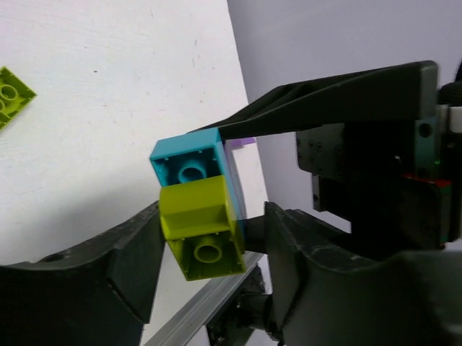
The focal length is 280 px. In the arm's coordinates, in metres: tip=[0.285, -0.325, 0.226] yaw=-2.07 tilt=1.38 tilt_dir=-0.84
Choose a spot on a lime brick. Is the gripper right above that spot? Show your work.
Lime brick: at (202, 223)
Spot straight below the gripper: (215, 207)
Offset right in the picture ≈ -0.017 m
Offset up in the picture ≈ -0.011 m
Picture right, in the arm's axes = (cos(yaw), sin(yaw)) = (cos(-2.07), sin(-2.07)) = (-0.479, -0.878)
Picture up, in the arm's axes = (-sin(yaw), cos(yaw)) = (0.878, -0.479)
Move = offset right × picture right + offset up × picture up = -0.017 × (-0.479, -0.878) + (-0.011) × (0.878, -0.479) = (-0.002, 0.020) m
New position = tip + move = (0.285, -0.325) + (-0.002, 0.020) = (0.283, -0.305) m
Length of the move = √((-0.002)² + 0.020²) = 0.02010 m
Lined up (within 0.02 m)? 0.02010 ≥ 0.02, so no
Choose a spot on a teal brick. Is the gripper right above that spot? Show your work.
Teal brick: at (186, 162)
Spot straight below the gripper: (215, 207)
Offset right in the picture ≈ -0.023 m
Offset up in the picture ≈ 0.018 m
Picture right, in the arm's axes = (cos(yaw), sin(yaw)) = (cos(-2.07), sin(-2.07)) = (-0.479, -0.878)
Picture up, in the arm's axes = (-sin(yaw), cos(yaw)) = (0.878, -0.479)
Move = offset right × picture right + offset up × picture up = -0.023 × (-0.479, -0.878) + 0.018 × (0.878, -0.479) = (0.027, 0.012) m
New position = tip + move = (0.285, -0.325) + (0.027, 0.012) = (0.312, -0.313) m
Length of the move = √(0.027² + 0.012²) = 0.030 m
Lined up (within 0.02 m)? 0.030 ≥ 0.02, so no
